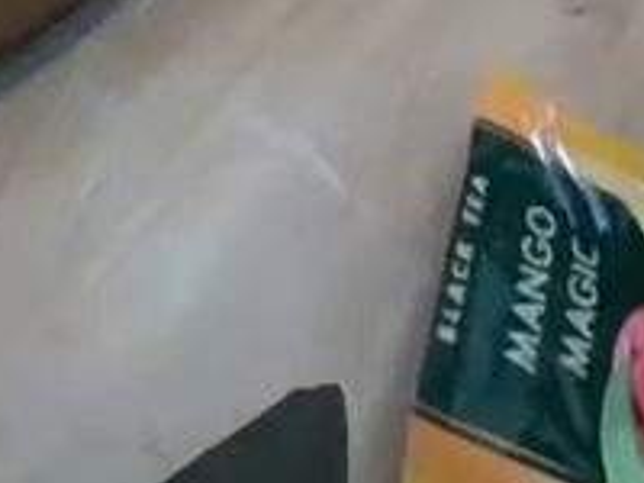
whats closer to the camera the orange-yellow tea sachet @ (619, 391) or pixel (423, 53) The orange-yellow tea sachet @ (619, 391), by the look of it.
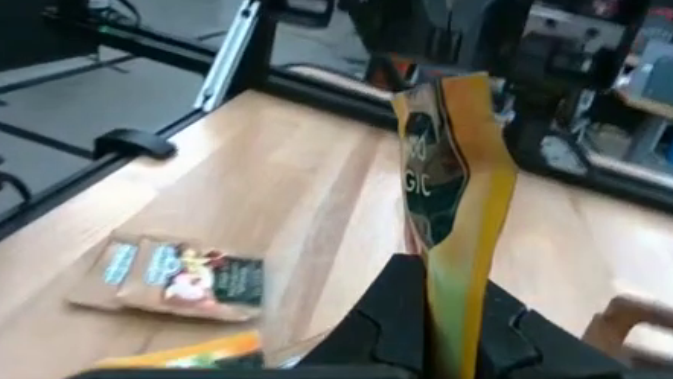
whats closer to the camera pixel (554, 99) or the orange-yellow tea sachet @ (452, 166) The orange-yellow tea sachet @ (452, 166), by the look of it.
